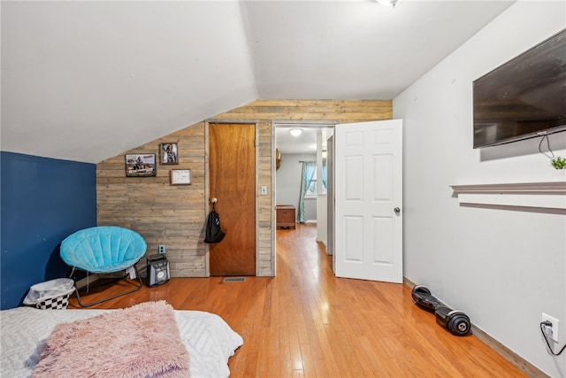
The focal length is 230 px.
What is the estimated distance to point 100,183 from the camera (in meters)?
3.08

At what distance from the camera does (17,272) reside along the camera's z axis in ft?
6.81

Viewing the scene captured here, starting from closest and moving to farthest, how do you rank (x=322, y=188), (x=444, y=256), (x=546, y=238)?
(x=546, y=238), (x=444, y=256), (x=322, y=188)

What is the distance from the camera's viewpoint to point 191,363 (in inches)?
52.0

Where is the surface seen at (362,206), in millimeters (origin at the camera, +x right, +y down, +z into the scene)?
(1012, 226, 2977)

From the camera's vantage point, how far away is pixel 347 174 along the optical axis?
9.93ft

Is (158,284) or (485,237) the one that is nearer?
(485,237)

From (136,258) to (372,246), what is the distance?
2788 mm

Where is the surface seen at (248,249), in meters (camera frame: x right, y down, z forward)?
(-0.47, 0.82, 3.16)

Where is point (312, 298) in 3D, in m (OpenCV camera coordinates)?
(0.32, 1.17, 2.47)

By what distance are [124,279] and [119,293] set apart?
482 millimetres

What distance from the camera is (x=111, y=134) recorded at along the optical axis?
256cm

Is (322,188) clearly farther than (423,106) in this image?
Yes

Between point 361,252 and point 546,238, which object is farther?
point 361,252

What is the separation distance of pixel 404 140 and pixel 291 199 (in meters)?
5.54

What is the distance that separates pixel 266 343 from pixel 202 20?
239 cm

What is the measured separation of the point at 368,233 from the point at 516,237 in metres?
1.51

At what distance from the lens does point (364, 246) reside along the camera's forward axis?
2973 mm

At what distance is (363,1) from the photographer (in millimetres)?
1537

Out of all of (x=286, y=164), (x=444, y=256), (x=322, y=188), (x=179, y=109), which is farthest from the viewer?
(x=286, y=164)

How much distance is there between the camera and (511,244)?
157cm

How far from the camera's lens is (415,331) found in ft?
6.20

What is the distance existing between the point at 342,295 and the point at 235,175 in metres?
1.97
